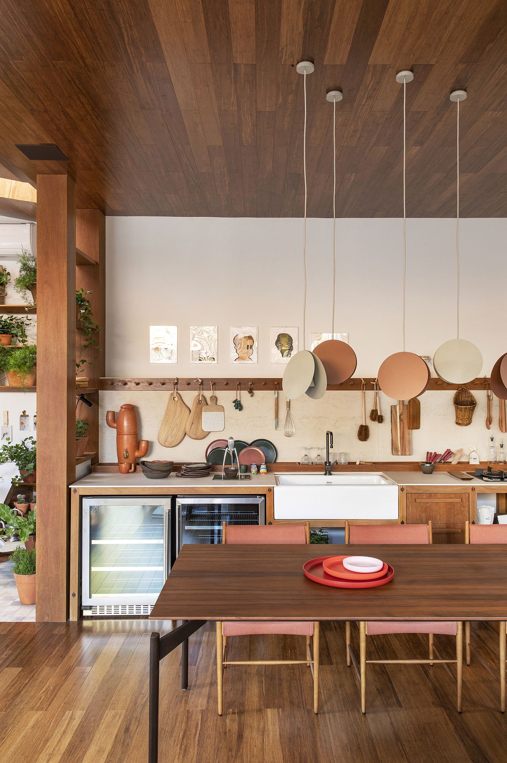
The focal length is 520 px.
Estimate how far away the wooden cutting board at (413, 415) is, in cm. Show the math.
Endpoints: (413, 397), (413, 429)
Real size ~ 28.1 cm
Size in pixels = 429 - 397 = 32 px
Depth = focal length * real size / size in pixels = 520 * 28.1 / 32 = 456.6 cm
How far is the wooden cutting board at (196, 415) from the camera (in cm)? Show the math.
Endpoints: (198, 392), (201, 439)
Real size ~ 41.4 cm
Size in pixels = sqrt((201 - 198)**2 + (439 - 392)**2) = 47 px
Depth = focal length * real size / size in pixels = 520 * 41.4 / 47 = 458.0 cm
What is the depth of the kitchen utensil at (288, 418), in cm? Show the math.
Endpoints: (289, 399), (289, 437)
Real size ~ 32.9 cm
Size in pixels = 437 - 399 = 38 px
Depth = focal length * real size / size in pixels = 520 * 32.9 / 38 = 450.2 cm
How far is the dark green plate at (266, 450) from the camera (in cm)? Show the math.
Endpoints: (255, 439), (275, 461)
Real size ~ 26.2 cm
Size in pixels = sqrt((275 - 255)**2 + (461 - 439)**2) = 30 px
Depth = focal length * real size / size in pixels = 520 * 26.2 / 30 = 454.1 cm
